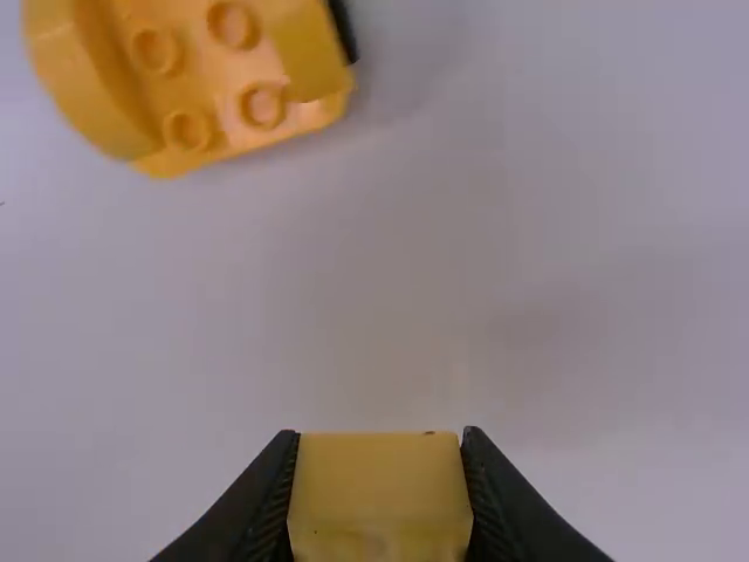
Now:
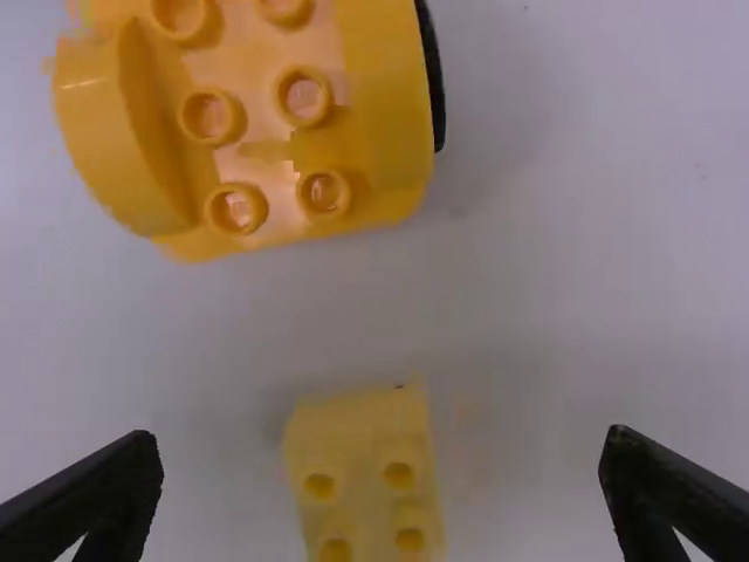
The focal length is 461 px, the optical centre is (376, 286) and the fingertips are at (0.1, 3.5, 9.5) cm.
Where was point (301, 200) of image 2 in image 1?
[242, 116]
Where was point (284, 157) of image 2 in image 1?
[224, 79]
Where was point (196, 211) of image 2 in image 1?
[159, 135]
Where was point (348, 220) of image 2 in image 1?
[284, 131]
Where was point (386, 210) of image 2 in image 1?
[316, 119]
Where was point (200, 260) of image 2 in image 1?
[169, 176]
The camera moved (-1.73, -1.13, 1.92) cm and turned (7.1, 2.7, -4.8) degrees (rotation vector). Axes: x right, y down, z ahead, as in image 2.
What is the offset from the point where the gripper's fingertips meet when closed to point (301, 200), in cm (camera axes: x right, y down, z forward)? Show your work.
Same point in image 1: (242, 116)
Lens distortion: small
With the camera's turn undone = (242, 116) rotated by (-7.1, -2.7, 4.8) degrees = (236, 165)
Disparity in x = 236 - 301 = -65 px
Pixels from centre = 236 - 376 = -140 px
Depth = (focal length * move right - pixels from centre * move ahead) / disparity = (461 * (-1.73) - (-140) * 1.92) / (-65) = (-797.53 - (-268.8)) / (-65) = -528.73 / (-65) = 8.1 cm
Right of the camera = (x - centre x) * depth / focal length = (301 - 376) * 8.1 / 461 = -1.3 cm
Down from the camera = (y - centre y) * depth / focal length = (200 - 286) * 8.1 / 461 = -1.5 cm
Offset = (right, down, depth) - fingertips = (-1.3, -1.5, 8.1) - (0.1, 3.5, 9.5) = (-1.4, -5.0, -1.4) cm
Is that point where the fingertips would close? no
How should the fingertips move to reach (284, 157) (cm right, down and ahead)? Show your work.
Same point in image 1: (224, 79)
Lens distortion: small
With the camera's turn undone = (224, 79) rotated by (-7.1, -2.7, 4.8) degrees = (223, 129)
Disparity in x = 223 - 284 = -61 px
Pixels from centre = 223 - 376 = -153 px
Depth = (focal length * move right - pixels from centre * move ahead) / disparity = (461 * (-1.73) - (-153) * 1.92) / (-61) = (-797.53 - (-293.76)) / (-61) = -503.77 / (-61) = 8.3 cm
Right of the camera = (x - centre x) * depth / focal length = (284 - 376) * 8.3 / 461 = -1.7 cm
Down from the camera = (y - centre y) * depth / focal length = (157 - 286) * 8.3 / 461 = -2.3 cm
Offset = (right, down, depth) - fingertips = (-1.7, -2.3, 8.3) - (0.1, 3.5, 9.5) = (-1.8, -5.8, -1.2) cm
Is that point where the fingertips would close? no
